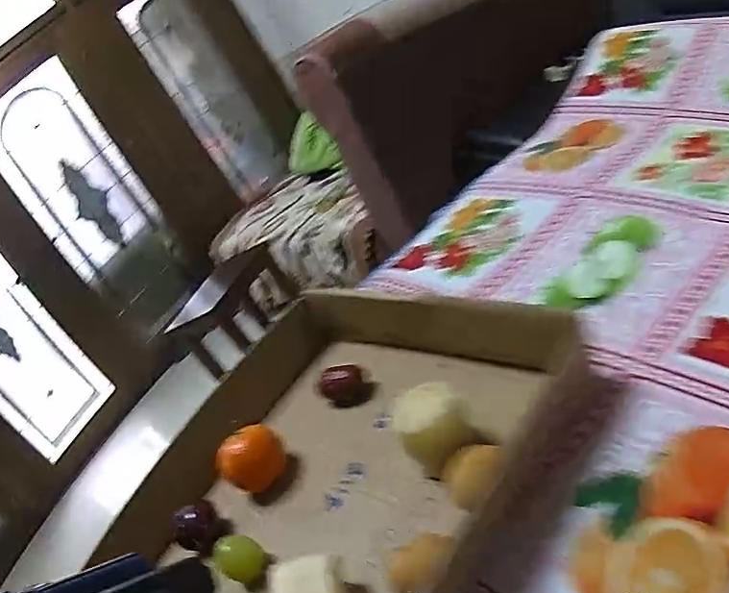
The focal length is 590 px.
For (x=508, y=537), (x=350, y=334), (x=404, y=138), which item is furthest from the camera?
(x=404, y=138)

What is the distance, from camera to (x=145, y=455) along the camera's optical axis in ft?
8.259

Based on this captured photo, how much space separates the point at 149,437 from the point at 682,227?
2692 mm

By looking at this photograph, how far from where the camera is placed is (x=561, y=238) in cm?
35.6

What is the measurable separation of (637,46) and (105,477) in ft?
9.325

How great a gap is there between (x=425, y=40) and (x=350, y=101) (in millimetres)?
247

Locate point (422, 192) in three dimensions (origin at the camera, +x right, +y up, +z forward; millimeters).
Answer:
(133, 260, 1468)

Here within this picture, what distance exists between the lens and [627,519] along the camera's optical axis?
18.5 centimetres

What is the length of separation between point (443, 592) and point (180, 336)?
71.53 inches

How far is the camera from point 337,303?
361 millimetres

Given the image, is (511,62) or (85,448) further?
(85,448)

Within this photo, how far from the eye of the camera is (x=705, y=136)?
1.208 ft

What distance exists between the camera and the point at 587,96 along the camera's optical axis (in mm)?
491

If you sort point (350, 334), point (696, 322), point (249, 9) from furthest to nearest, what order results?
point (249, 9)
point (350, 334)
point (696, 322)

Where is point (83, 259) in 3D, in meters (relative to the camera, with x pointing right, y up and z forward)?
(-1.479, 0.277, 2.868)

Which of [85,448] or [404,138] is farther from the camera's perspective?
[85,448]

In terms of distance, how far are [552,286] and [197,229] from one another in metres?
3.098

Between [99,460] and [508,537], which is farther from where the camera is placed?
[99,460]

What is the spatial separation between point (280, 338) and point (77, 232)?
288.7 centimetres

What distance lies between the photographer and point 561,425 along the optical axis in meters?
0.226

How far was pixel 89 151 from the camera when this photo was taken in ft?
9.236

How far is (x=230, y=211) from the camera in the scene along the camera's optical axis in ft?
10.818

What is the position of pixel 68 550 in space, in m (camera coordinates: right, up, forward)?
(-1.439, -1.014, 2.328)
